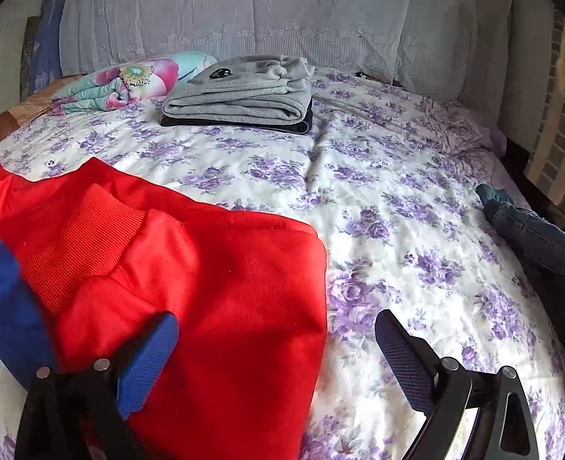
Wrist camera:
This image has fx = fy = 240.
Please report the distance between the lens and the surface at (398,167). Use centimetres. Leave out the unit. 35.8
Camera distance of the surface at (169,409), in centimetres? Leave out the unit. 7.1
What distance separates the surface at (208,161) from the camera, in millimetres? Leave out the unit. 258
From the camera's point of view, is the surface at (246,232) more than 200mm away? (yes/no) No.
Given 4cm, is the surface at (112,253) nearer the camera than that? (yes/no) No.
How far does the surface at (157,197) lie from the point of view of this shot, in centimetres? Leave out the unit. 16.4
